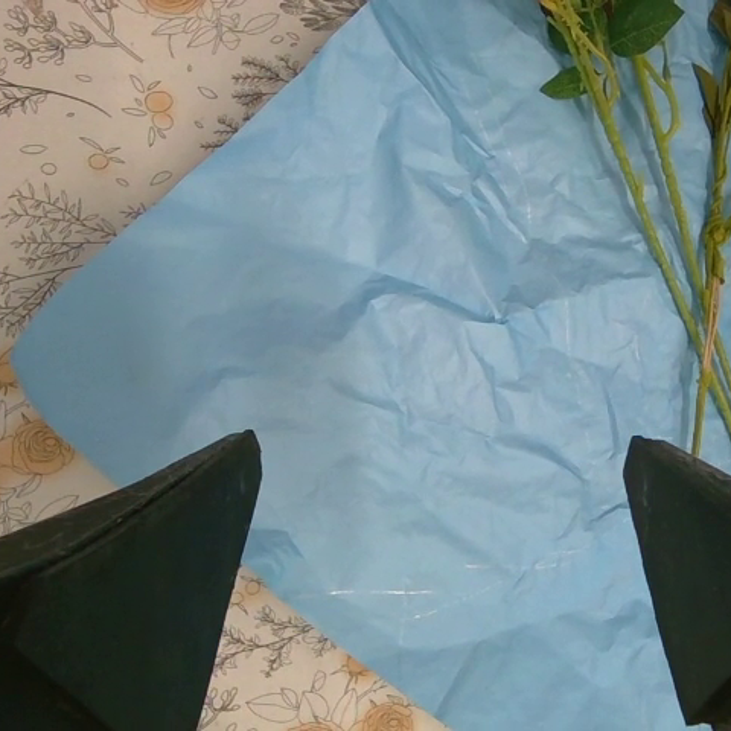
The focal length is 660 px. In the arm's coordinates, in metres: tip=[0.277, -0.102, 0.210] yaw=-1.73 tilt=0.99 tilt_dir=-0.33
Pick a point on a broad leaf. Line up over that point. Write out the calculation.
Broad leaf: pixel (640, 38)
Spot straight below the gripper: (355, 443)
Gap right in the picture ≈ 0.143 m
Gap up in the picture ≈ 0.212 m
Picture right, in the arm's axes = (cos(yaw), sin(yaw)) = (cos(-1.73), sin(-1.73)) = (-0.159, -0.987)
Picture up, in the arm's axes = (-sin(yaw), cos(yaw)) = (0.987, -0.159)
Move = gap right * picture right + gap up * picture up = 0.143 * (-0.159, -0.987) + 0.212 * (0.987, -0.159) = (0.187, -0.175) m
New position = tip + move = (0.277, -0.102) + (0.187, -0.175) = (0.464, -0.277) m
Distance to move = sqrt(0.187^2 + (-0.175)^2) = 0.256 m
Lined up to begin with (within 0.02 m)? 0.256 >= 0.02, so no
